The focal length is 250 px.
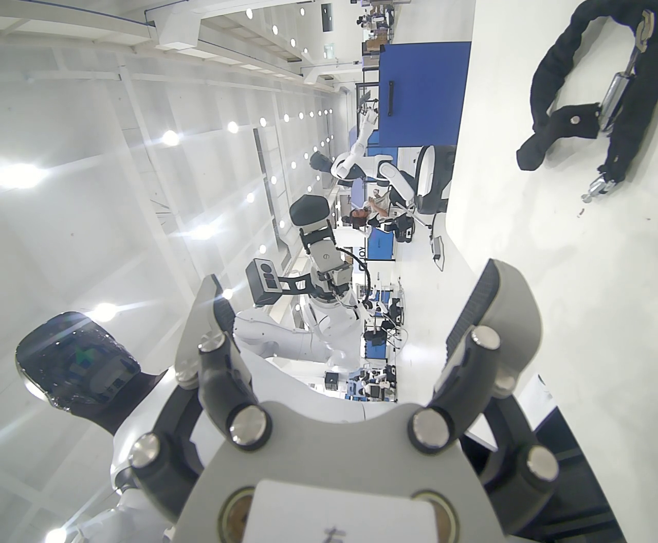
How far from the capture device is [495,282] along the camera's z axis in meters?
0.087

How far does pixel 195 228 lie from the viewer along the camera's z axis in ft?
12.936

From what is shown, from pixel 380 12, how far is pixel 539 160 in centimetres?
672.2

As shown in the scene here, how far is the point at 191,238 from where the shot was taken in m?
3.883

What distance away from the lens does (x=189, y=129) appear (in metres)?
3.762

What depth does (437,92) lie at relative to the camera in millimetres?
1042

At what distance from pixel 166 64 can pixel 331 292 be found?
4.852 metres

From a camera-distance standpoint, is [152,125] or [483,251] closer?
[483,251]

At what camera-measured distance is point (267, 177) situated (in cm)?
554.1

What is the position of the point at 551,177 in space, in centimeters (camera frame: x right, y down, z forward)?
(28.4, -10.9, 31.0)

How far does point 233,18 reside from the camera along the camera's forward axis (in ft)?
12.541

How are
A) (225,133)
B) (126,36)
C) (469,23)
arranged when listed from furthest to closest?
(225,133), (126,36), (469,23)

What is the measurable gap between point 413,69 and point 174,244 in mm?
3871

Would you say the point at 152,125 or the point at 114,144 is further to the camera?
the point at 152,125

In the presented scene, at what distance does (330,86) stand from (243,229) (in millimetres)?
4501

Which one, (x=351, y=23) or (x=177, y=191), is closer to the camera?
(x=177, y=191)

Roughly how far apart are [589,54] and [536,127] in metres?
0.089

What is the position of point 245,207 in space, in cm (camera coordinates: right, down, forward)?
(-178.7, -107.6, 496.2)

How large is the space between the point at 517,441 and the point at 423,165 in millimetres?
2533

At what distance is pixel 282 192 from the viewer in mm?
6023

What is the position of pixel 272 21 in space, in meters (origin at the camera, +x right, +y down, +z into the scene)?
(-1.305, -5.008, 4.840)

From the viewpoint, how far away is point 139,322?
10.262ft

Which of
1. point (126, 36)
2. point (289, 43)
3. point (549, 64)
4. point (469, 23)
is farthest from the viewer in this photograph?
point (289, 43)
